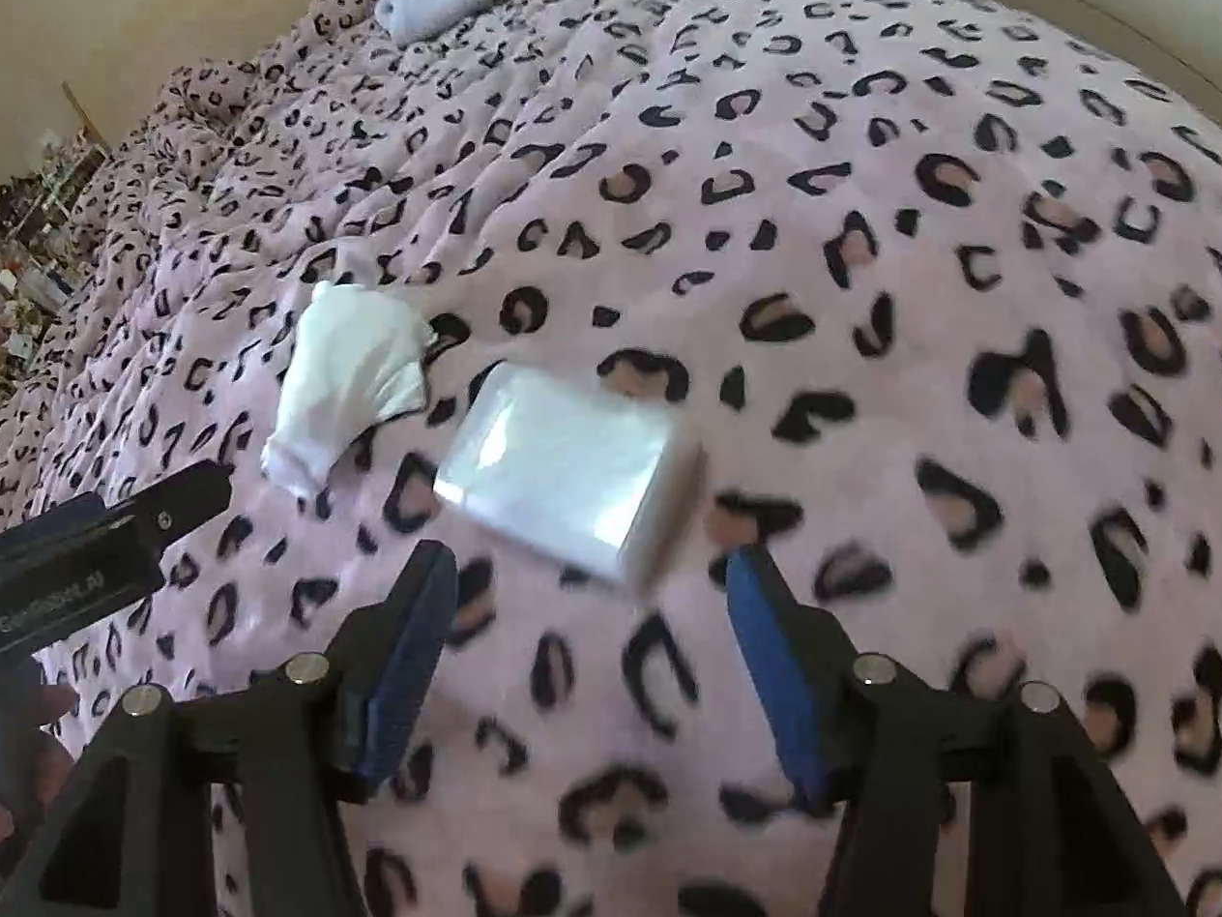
To shove the crumpled white sock at pixel (350, 384) toward the middle of the image, which side of it do you press on, left or right?
Answer: left
To push the crumpled white sock at pixel (350, 384) aside, should the gripper travel along the right or left part of the frame?
Answer: left
